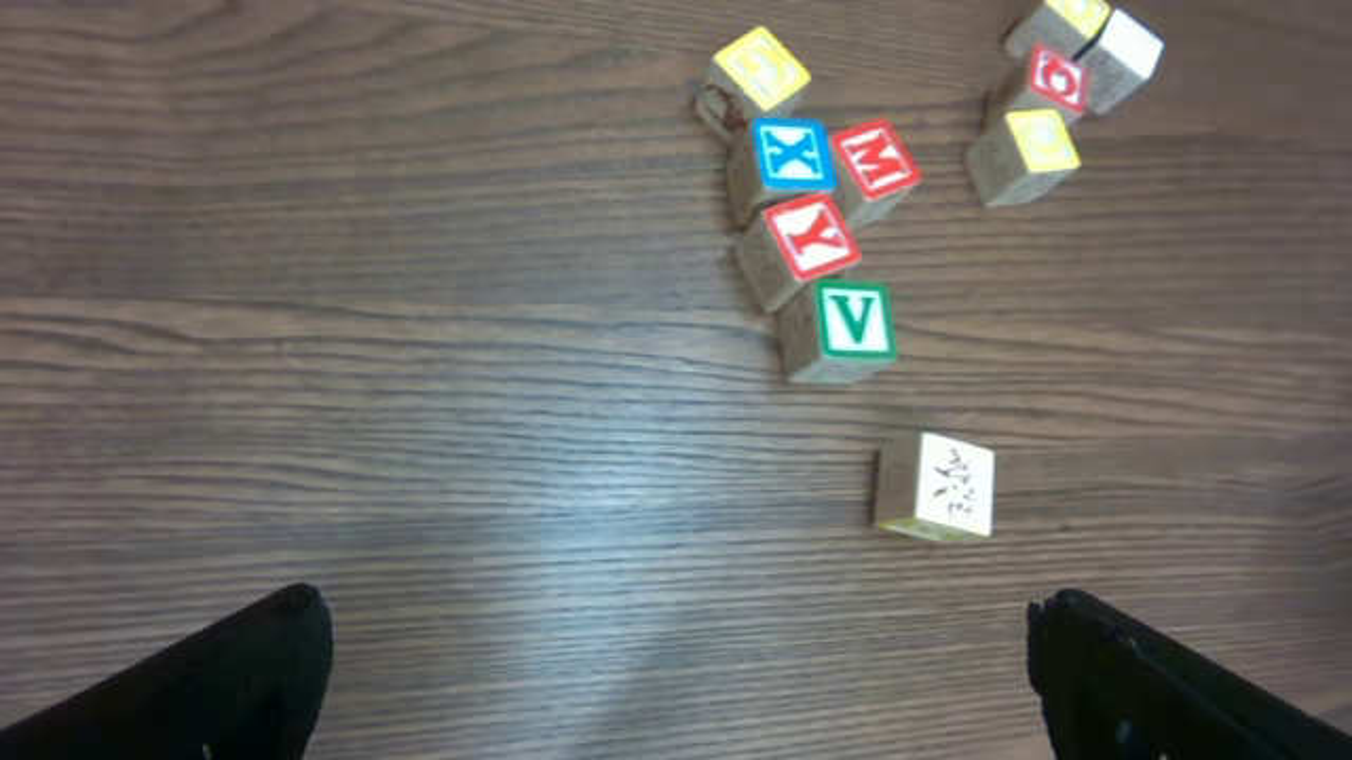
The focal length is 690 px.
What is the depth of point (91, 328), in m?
0.205
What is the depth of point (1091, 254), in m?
0.324
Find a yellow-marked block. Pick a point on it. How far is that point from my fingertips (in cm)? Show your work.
Where the fingertips would meet: pixel (671, 625), depth ~ 9.5 cm
Yellow-marked block: pixel (757, 77), depth ~ 26.1 cm
Forward = object depth - fingertip depth = 26.1 - 9.5 = 16.6 cm
Right of the fingertips ~ 3.1 cm
Down from the fingertips ~ -15.0 cm
Total distance = sqrt(forward**2 + right**2 + down**2) = sqrt(16.6**2 + 3.1**2 + (-15.0)**2) = 22.6 cm
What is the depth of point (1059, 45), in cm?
32.9
